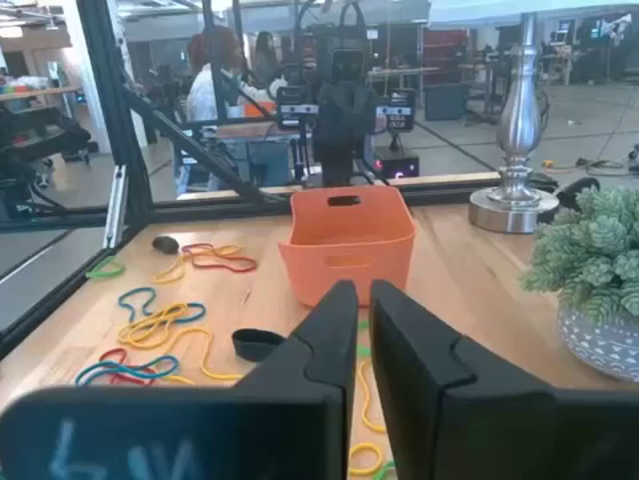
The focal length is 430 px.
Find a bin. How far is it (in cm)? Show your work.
Position in the image: (346, 247)
Opposite edges: (278, 247), (413, 244)
Size in pixels = sqrt((413 - 278)**2 + (247 - 244)**2) = 135 px
Real size ~ 13.0 cm
Depth = focal length * real size / size in pixels = 430 * 13.0 / 135 = 41.4 cm
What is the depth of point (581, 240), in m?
0.318
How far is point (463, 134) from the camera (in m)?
3.600
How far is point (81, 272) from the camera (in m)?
0.587
